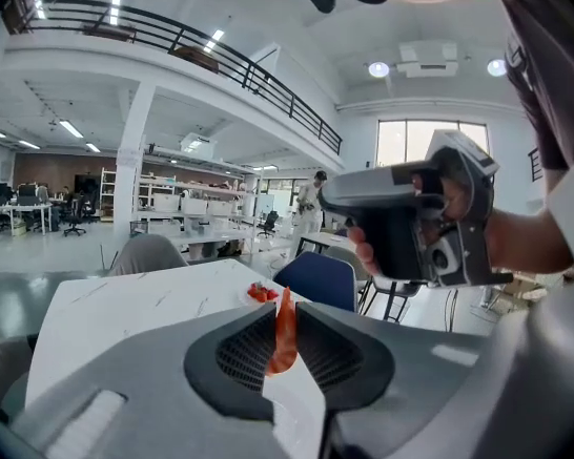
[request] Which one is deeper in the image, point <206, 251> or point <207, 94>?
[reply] Point <206, 251> is more distant.
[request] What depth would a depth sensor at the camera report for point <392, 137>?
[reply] 4.01 m or so.
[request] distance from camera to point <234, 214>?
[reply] Around 2.55 m.
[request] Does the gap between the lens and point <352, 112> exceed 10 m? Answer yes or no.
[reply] No
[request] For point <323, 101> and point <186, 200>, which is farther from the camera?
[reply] Point <323, 101> is further away.
